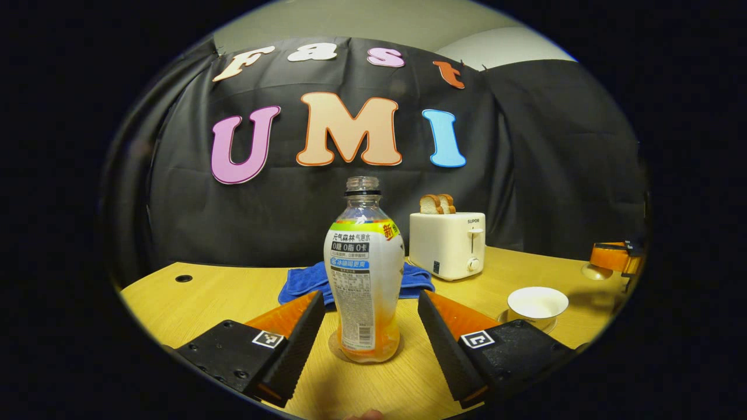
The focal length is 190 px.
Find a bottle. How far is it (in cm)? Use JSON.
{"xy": [364, 245], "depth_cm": 12.3}
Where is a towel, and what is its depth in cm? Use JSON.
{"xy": [307, 279], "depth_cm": 35.5}
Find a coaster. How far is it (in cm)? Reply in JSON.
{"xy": [335, 349], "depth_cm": 16.4}
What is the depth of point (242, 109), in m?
0.541
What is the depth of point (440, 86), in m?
0.758
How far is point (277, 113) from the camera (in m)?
0.578
